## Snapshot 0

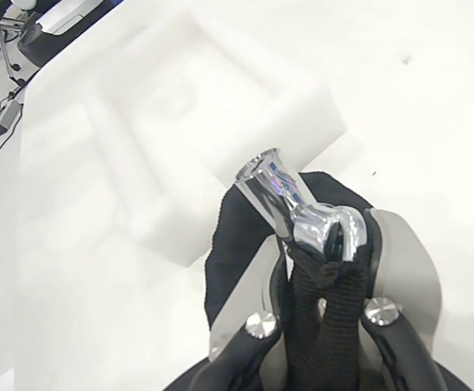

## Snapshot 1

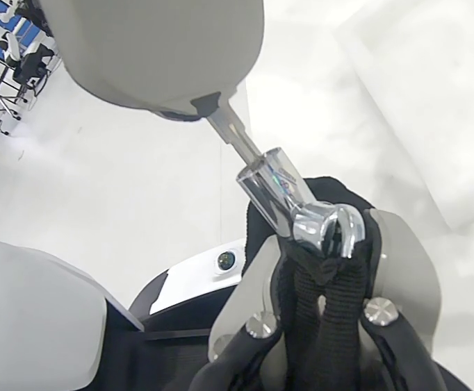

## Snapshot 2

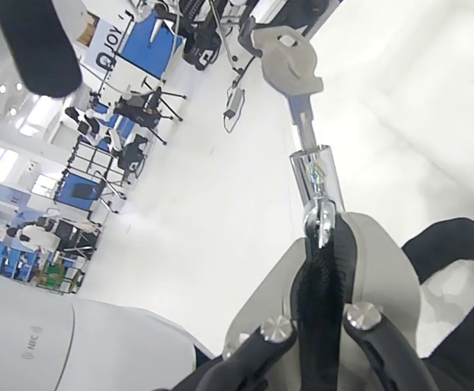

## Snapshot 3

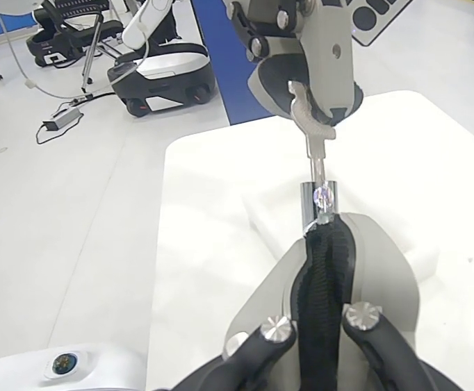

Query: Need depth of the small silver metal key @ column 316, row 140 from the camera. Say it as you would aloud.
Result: one hundred fifty-three millimetres
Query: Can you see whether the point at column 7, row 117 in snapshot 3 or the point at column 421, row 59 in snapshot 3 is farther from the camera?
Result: the point at column 7, row 117 in snapshot 3
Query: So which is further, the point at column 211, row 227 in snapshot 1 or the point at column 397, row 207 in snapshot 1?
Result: the point at column 211, row 227 in snapshot 1
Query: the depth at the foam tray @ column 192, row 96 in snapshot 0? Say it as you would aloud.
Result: three hundred fifty-one millimetres
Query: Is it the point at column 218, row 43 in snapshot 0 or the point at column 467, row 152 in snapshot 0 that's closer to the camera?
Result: the point at column 467, row 152 in snapshot 0
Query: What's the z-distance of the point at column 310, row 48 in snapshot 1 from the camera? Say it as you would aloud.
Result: four hundred forty-nine millimetres
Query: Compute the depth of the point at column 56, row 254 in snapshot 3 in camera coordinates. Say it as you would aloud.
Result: one thousand six hundred fifty-four millimetres
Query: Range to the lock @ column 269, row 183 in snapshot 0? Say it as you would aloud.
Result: one hundred four millimetres
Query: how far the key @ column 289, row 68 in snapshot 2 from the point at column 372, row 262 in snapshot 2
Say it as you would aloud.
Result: eighty-two millimetres
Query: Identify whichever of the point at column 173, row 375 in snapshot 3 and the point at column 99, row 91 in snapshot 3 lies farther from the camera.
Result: the point at column 99, row 91 in snapshot 3
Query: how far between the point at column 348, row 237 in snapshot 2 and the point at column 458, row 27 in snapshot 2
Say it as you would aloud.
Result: three hundred fifty-six millimetres
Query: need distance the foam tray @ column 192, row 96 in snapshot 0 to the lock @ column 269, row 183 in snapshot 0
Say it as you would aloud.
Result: two hundred sixty-eight millimetres
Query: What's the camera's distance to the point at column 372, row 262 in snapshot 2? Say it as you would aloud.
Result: ninety-two millimetres
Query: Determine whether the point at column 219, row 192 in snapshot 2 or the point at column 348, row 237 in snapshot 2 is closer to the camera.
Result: the point at column 348, row 237 in snapshot 2
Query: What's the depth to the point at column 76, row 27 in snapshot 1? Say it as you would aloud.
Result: seventy-six millimetres
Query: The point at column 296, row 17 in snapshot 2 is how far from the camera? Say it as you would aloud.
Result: two thousand two hundred thirty-seven millimetres
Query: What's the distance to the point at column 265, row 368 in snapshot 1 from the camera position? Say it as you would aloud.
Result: seventy-seven millimetres
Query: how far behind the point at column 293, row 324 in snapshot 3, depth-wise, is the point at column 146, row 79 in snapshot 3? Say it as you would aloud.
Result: two thousand two hundred ninety-four millimetres
